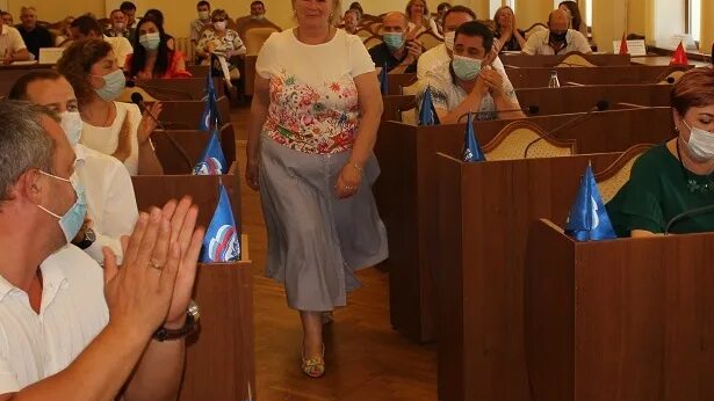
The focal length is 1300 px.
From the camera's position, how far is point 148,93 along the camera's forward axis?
374 inches

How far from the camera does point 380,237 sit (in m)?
5.99

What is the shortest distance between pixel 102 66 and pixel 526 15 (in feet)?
43.6

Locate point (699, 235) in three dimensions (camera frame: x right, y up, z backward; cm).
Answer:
(94, -10, -357)

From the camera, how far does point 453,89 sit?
21.7 ft

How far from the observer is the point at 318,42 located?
222 inches

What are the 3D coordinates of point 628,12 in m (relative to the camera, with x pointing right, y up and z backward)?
(3.00, 2.08, -14.26)

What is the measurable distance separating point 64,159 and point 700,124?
2.11 meters

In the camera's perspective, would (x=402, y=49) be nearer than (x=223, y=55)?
Yes

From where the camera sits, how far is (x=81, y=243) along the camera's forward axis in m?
2.89

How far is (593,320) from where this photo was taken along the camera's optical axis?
3545mm

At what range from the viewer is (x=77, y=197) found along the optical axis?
253 centimetres

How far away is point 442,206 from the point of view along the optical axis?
5.23 meters

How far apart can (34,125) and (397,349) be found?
3921 millimetres

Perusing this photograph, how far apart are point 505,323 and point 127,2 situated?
14066mm

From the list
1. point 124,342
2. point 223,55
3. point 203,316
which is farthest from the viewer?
point 223,55

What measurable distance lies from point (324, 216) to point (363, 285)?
2.03 meters

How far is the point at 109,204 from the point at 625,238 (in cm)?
159

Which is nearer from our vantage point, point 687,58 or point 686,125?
point 686,125

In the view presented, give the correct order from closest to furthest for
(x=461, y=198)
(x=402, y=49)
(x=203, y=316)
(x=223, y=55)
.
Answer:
(x=203, y=316)
(x=461, y=198)
(x=402, y=49)
(x=223, y=55)

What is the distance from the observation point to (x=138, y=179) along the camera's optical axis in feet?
15.5

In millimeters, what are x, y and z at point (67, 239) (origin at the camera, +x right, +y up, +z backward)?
(-560, -75, -2541)

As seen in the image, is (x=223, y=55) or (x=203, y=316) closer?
(x=203, y=316)
